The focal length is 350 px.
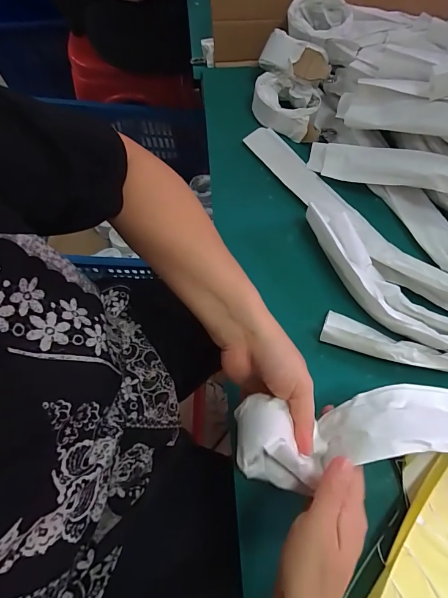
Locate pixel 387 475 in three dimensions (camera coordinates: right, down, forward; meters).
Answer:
(0.175, 0.181, 0.375)

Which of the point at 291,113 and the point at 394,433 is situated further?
the point at 291,113

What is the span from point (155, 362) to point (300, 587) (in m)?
0.292

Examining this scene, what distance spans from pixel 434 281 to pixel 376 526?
0.848ft

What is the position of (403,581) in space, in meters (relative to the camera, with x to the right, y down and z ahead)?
(0.165, 0.249, 0.334)

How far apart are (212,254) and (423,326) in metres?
0.258

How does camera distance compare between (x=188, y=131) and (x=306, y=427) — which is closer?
(x=306, y=427)

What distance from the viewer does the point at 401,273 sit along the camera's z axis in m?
0.401

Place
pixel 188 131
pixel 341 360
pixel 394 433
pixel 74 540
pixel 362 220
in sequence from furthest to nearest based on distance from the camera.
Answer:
pixel 188 131 > pixel 362 220 > pixel 341 360 > pixel 394 433 > pixel 74 540

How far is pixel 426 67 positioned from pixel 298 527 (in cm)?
51.1

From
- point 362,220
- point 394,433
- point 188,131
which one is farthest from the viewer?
point 188,131

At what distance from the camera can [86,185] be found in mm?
286

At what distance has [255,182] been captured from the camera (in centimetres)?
48.5

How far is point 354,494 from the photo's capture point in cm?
28.2

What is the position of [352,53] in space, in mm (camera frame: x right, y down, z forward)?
(189, -362, 440)

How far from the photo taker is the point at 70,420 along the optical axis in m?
0.257

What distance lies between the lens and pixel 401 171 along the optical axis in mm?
417

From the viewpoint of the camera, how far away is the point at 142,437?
0.442 meters

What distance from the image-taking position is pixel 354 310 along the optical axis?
1.359 feet

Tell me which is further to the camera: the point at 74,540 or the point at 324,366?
the point at 324,366

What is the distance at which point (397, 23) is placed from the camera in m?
0.477

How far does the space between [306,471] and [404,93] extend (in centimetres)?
44.9

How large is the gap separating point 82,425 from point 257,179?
14.57 inches
